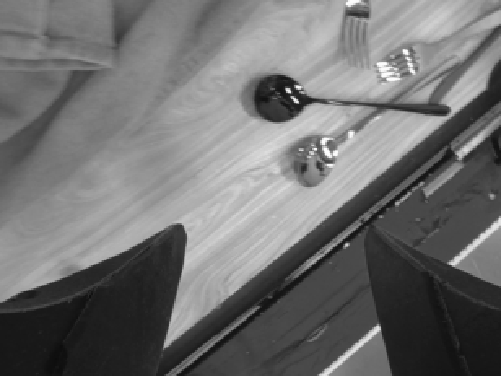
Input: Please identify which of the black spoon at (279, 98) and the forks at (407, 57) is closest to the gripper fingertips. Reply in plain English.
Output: The black spoon.
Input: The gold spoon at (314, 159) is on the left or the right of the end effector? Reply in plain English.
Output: The answer is right.
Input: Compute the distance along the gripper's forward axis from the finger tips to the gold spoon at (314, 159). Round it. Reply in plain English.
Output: About 13cm along the axis.
